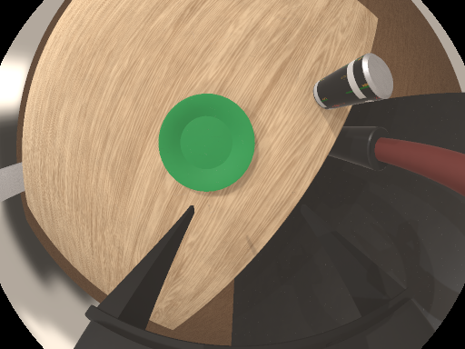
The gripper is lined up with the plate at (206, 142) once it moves 58mm to the left and 52mm up.
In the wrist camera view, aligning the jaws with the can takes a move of 117mm to the right and 128mm up.
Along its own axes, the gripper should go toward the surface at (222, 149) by 34mm to the left and 40mm up.
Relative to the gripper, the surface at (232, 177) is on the left.
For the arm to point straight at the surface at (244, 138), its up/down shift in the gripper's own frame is 58mm up.
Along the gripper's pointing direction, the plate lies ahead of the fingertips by 125mm.
